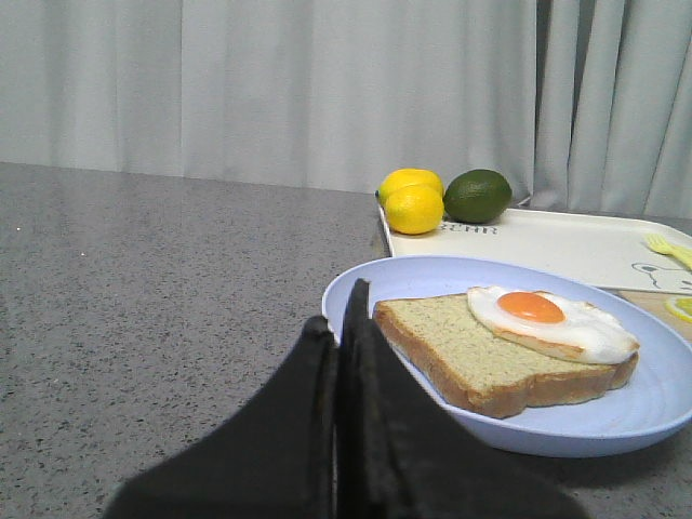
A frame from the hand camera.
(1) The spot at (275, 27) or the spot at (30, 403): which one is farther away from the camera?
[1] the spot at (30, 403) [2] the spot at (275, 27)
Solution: 2
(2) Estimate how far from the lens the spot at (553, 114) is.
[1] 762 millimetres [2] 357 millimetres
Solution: 1
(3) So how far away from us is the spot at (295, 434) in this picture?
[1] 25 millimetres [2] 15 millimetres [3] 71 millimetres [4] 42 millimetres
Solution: 3
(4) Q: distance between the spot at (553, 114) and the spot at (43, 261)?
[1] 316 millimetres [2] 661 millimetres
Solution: 2
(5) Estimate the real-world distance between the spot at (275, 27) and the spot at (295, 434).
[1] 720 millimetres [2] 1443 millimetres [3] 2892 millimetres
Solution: 1
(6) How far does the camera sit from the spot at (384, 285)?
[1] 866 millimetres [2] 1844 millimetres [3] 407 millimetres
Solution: 3
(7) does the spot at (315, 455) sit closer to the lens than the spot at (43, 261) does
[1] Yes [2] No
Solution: 1
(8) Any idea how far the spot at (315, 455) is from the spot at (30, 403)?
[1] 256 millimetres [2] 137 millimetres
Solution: 1
